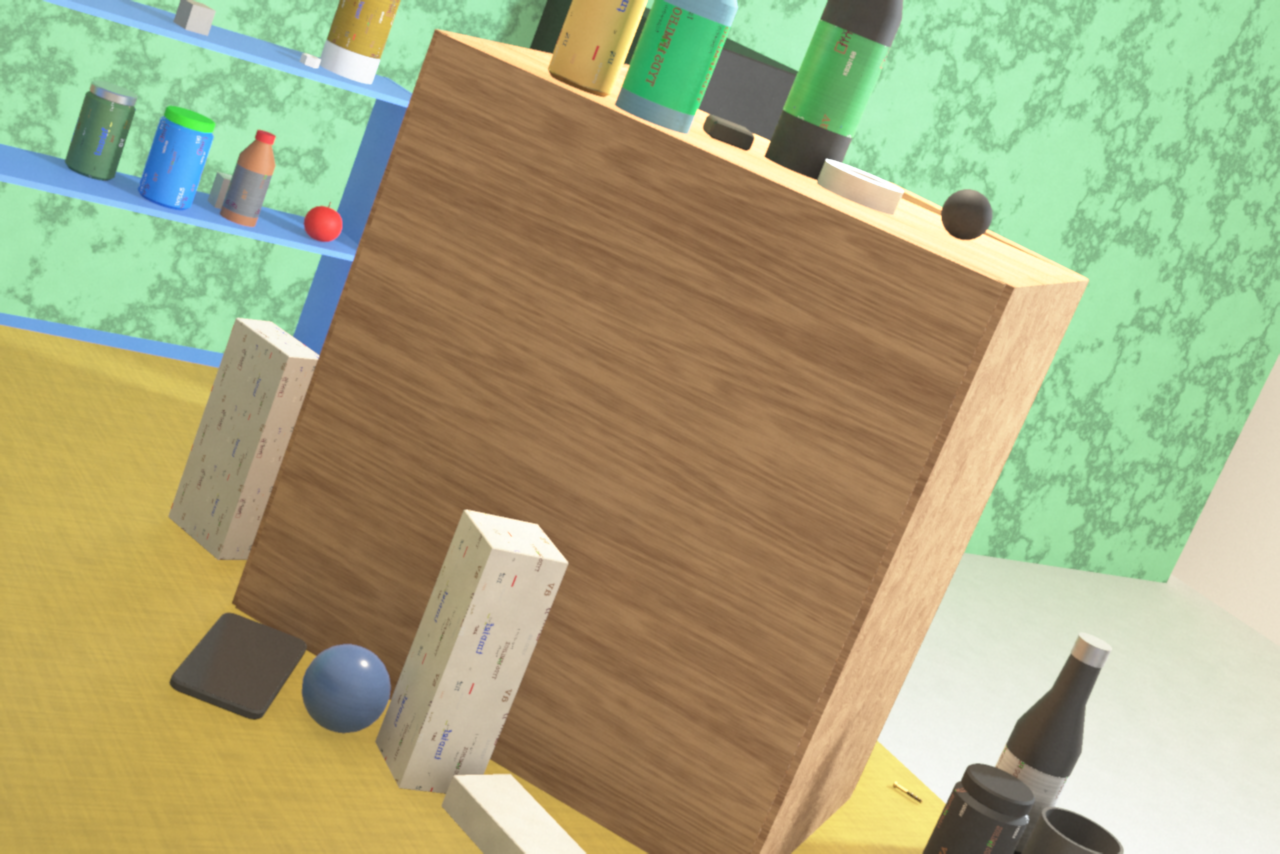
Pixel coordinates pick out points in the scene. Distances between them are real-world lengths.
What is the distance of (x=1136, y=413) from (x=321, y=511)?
495.8 cm

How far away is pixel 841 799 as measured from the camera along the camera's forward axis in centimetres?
162.6

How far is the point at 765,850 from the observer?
4.608 feet

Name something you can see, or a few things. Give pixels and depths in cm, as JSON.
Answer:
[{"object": "ball", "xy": [345, 688], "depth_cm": 138.0}]

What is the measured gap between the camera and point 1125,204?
18.476ft

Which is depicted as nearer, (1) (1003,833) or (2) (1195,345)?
(1) (1003,833)

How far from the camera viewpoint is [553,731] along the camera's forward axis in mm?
1445

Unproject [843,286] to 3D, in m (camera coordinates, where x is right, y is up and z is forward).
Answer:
(0.145, 0.100, 1.321)

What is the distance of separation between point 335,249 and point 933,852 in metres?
1.705

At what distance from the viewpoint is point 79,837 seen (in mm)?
1156

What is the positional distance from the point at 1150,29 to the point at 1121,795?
7.472 ft

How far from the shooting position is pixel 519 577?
1338 mm

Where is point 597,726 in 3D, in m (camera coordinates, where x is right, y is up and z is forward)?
(-0.033, -0.230, 1.429)

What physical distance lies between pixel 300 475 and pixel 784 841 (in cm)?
48.7

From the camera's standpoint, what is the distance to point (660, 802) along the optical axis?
4.639 feet

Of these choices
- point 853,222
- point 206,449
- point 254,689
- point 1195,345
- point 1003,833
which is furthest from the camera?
point 1195,345

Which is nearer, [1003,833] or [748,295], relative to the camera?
[748,295]

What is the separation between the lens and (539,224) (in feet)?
4.628
